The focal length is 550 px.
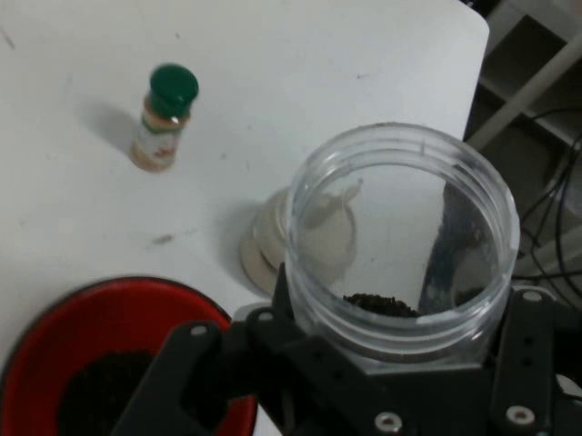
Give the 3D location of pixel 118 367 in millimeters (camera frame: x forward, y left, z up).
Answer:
(385, 120, -104)

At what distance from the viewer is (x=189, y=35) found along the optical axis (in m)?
0.570

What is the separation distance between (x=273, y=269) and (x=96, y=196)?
157 mm

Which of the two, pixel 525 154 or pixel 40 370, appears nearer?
pixel 40 370

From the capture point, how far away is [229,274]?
0.462 meters

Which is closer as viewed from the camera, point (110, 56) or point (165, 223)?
point (165, 223)

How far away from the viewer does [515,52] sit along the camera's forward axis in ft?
4.630

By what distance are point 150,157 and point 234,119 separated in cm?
11.2

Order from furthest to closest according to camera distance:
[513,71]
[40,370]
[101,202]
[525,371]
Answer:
[513,71]
[101,202]
[40,370]
[525,371]

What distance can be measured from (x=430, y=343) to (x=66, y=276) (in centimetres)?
33.4

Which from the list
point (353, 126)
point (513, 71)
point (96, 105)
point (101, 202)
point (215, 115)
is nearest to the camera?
point (101, 202)

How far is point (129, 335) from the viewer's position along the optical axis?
388 millimetres

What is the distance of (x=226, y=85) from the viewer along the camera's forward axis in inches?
22.00

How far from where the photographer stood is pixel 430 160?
0.184 m

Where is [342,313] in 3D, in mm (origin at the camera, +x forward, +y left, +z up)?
(143, -13, -25)

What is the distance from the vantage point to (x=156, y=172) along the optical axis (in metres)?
0.477

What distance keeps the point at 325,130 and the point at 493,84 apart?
90.3 cm

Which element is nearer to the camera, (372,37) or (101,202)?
(101,202)

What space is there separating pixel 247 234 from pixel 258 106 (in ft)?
0.564

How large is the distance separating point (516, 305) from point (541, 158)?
59.59 inches

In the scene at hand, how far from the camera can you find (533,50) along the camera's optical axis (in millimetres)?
1420

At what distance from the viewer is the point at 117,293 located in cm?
36.3

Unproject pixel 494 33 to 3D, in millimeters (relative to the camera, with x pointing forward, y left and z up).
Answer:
(1219, -445, 406)
